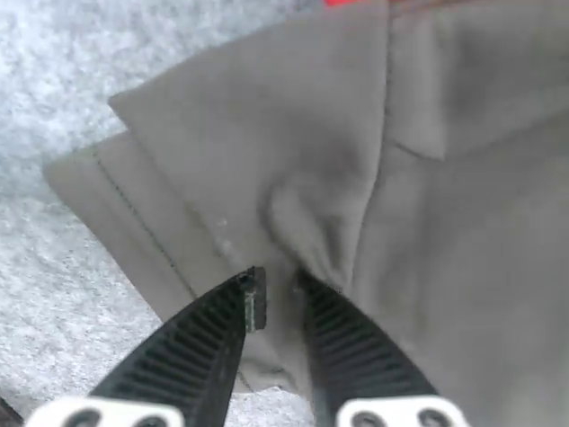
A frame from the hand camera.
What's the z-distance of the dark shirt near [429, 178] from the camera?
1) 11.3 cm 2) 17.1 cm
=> 1) 11.3 cm
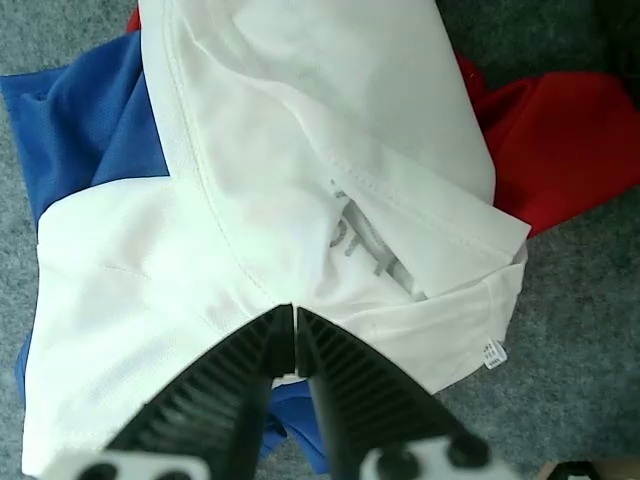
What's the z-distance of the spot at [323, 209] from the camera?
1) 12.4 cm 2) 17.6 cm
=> 2) 17.6 cm
